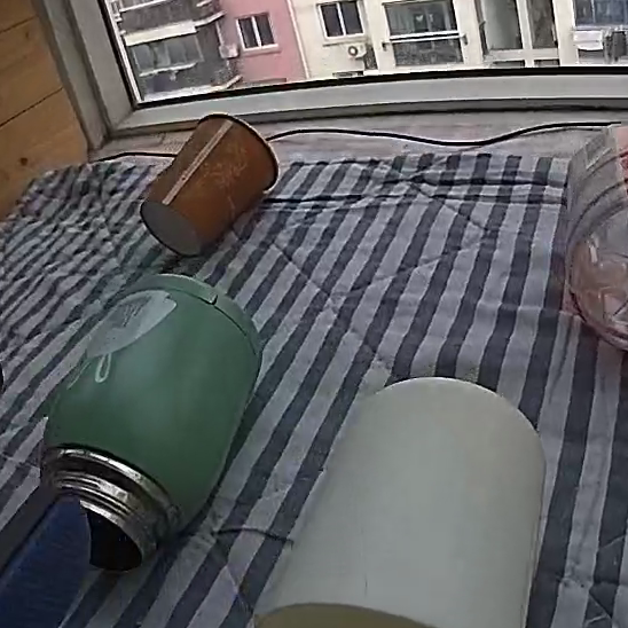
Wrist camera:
If a tape measure were stretched from the brown paper cup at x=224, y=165 to the cream cylinder at x=395, y=599, which way would it unroll in the image, right or left?
right
In a Ken Burns effect going from the cream cylinder at x=395, y=599 to the brown paper cup, does the view drift right or left?
left
Imagine walking toward the camera from a point far beyond both objects along its line of sight. Which would you reach first, the brown paper cup or the cream cylinder at x=395, y=599?
the brown paper cup
